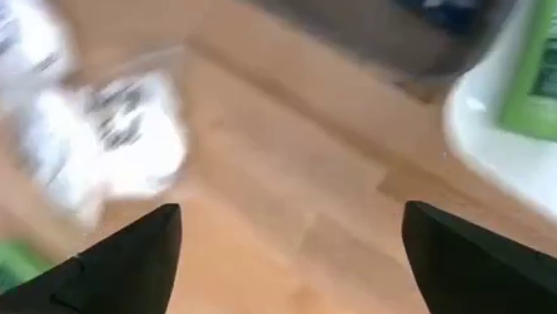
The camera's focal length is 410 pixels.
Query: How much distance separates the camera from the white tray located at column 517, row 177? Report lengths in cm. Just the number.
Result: 22.8
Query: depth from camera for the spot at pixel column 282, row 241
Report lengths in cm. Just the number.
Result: 26.5
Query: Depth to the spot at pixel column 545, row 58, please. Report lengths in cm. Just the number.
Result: 20.0
